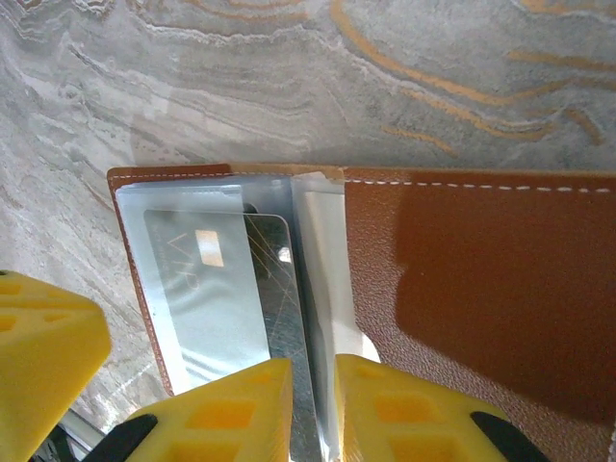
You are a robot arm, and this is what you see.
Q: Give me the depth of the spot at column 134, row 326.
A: 18.5 cm
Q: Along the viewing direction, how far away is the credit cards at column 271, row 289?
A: 10.6 cm
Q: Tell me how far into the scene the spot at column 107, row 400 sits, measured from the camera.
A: 23.9 cm
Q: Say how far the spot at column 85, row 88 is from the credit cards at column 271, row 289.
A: 11.0 cm
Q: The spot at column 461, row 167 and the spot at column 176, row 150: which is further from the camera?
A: The spot at column 176, row 150
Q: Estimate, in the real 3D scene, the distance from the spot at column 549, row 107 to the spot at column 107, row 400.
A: 27.7 cm
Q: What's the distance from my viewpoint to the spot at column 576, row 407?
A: 7.8 cm
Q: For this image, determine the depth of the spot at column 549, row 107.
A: 6.9 cm
